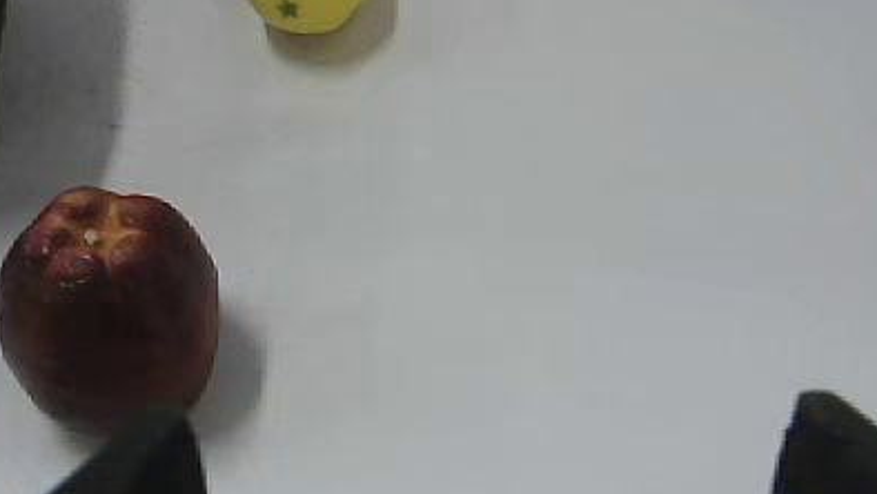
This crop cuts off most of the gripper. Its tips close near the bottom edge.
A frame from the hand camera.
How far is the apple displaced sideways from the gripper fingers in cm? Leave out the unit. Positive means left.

11.1

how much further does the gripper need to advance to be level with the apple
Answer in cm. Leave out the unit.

19.2

